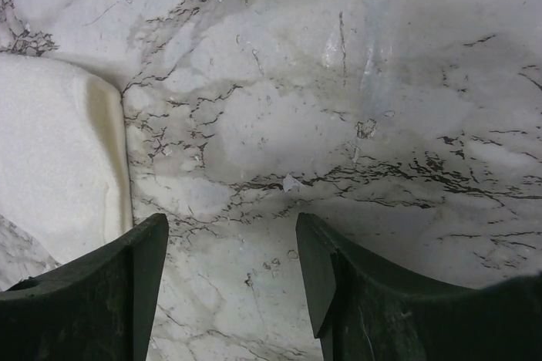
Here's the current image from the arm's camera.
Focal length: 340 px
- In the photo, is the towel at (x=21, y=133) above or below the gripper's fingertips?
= above
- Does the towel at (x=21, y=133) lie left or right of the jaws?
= left
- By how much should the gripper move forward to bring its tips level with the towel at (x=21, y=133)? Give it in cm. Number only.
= 13.5
